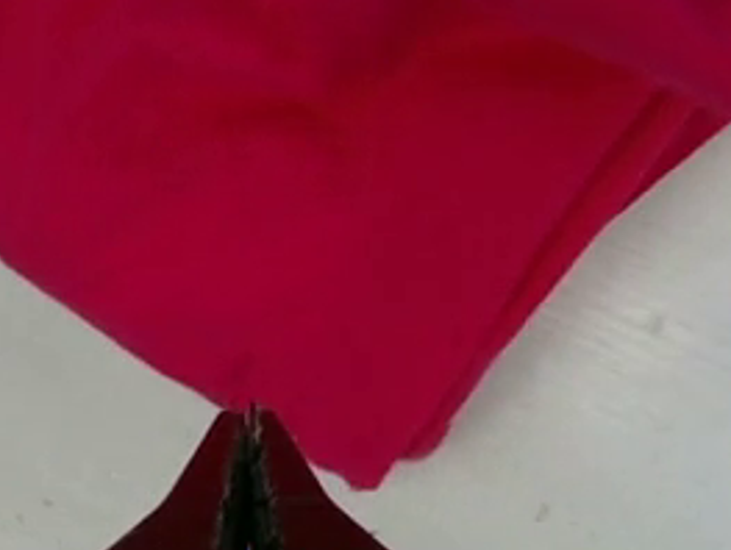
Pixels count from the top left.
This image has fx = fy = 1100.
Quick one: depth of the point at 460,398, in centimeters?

I'd say 28.7 centimeters.

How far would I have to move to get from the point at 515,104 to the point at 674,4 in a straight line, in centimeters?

Roughly 4.4 centimeters in a straight line.

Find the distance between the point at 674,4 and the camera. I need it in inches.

Somewhere near 8.7 inches.

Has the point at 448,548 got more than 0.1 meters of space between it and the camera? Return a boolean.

True

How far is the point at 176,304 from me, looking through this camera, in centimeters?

Its depth is about 30.0 centimeters.

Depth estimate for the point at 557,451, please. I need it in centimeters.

About 31.2 centimeters from the camera.

